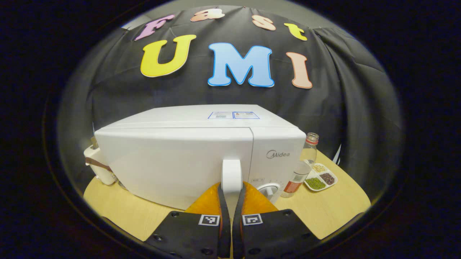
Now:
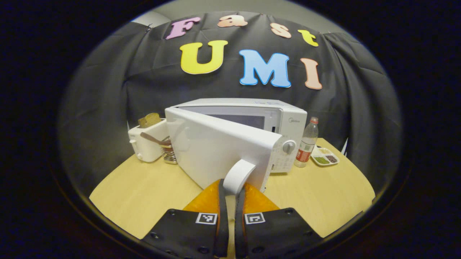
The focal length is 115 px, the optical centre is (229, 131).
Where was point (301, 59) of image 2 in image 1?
[287, 54]
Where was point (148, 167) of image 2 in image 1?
[108, 190]
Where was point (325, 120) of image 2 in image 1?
[317, 125]
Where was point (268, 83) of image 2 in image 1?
[245, 83]
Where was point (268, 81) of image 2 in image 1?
[244, 80]
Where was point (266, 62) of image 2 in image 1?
[243, 56]
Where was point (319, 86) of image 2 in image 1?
[309, 85]
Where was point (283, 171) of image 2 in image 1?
hidden
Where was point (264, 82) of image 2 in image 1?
[240, 81]
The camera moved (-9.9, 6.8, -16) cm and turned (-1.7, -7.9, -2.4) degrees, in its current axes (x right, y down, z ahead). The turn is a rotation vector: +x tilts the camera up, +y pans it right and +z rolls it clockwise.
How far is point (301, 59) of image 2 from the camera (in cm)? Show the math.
In image 1: (287, 54)
Lens distortion: too large to triangulate
Depth ≈ 60.2 cm
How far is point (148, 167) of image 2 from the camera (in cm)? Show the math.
In image 1: (108, 190)
Lens distortion: too large to triangulate
Depth ≈ 40.1 cm
